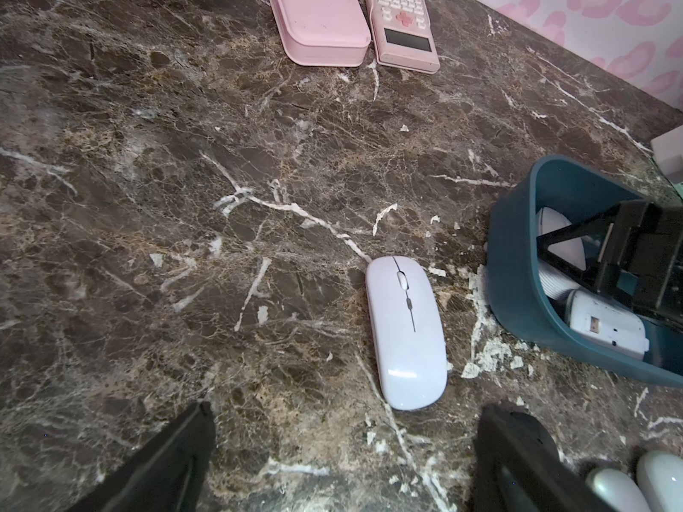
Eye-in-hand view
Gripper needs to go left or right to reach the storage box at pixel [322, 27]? Looks like left.
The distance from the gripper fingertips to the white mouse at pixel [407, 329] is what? The fingertips are 0.128 m from the white mouse at pixel [407, 329].
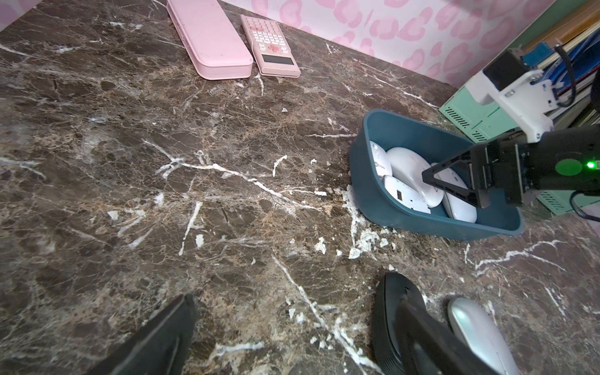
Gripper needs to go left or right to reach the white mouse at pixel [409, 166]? Looks like right.
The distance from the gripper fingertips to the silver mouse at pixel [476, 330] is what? The fingertips are 0.274 m from the silver mouse at pixel [476, 330].
